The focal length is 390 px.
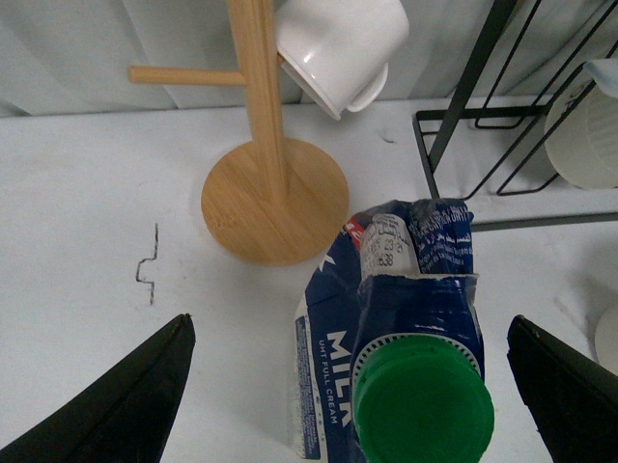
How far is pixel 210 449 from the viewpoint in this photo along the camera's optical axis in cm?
25.4

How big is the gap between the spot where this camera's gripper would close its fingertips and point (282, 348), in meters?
0.194

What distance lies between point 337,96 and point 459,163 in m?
0.181

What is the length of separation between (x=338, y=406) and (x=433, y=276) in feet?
0.321

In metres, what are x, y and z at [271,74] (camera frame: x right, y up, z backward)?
(-0.020, 0.087, -0.206)

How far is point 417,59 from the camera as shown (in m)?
0.330

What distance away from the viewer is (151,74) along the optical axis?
173mm

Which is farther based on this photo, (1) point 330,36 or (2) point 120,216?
(2) point 120,216

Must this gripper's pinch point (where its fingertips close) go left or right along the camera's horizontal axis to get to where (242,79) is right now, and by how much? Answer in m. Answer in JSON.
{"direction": "left", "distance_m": 0.044}

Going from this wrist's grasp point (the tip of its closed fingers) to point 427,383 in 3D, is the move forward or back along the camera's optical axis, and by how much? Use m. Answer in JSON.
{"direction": "back", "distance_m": 0.023}

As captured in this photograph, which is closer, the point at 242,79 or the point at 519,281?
the point at 242,79

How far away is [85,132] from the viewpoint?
370 mm

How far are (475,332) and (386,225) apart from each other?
0.113ft

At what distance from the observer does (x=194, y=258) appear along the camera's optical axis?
12.36 inches

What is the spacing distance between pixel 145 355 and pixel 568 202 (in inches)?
14.54

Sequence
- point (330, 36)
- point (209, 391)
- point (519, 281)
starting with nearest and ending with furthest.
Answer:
point (330, 36) → point (209, 391) → point (519, 281)

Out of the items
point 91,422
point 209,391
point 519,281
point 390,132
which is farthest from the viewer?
point 390,132

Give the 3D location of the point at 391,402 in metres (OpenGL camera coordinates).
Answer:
(0.017, -0.034, -0.080)

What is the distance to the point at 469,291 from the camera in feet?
0.285

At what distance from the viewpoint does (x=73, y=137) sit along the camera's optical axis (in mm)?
367

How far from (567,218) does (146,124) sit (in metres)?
0.395

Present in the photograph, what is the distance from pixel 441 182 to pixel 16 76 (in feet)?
1.216

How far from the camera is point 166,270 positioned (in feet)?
1.016

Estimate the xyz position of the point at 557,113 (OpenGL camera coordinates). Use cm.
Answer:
(16.7, 8.4, -25.7)

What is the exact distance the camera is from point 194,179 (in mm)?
348

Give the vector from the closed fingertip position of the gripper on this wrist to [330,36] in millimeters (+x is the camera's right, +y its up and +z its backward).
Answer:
(3, 128, -102)

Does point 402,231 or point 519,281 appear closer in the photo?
point 402,231
